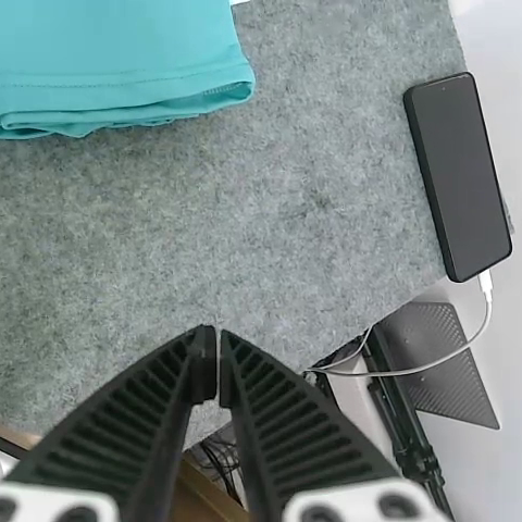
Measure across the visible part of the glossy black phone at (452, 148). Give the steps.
Physical size ~ 16.5 cm
Opposite edges: (436, 80), (483, 269)
Apparent size = sqrt((483 - 436)**2 + (269 - 80)**2) = 195 px
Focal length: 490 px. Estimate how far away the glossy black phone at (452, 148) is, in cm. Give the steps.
Distance from the camera = focal length * physical size / apparent size = 490 * 16.5 / 195 = 41.5 cm
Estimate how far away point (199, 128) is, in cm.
30.3
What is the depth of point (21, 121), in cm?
22.4
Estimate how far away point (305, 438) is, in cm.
9.2
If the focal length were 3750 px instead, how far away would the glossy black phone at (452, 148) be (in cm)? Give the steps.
Distance from the camera = focal length * physical size / apparent size = 3750 * 16.5 / 195 = 317.3 cm
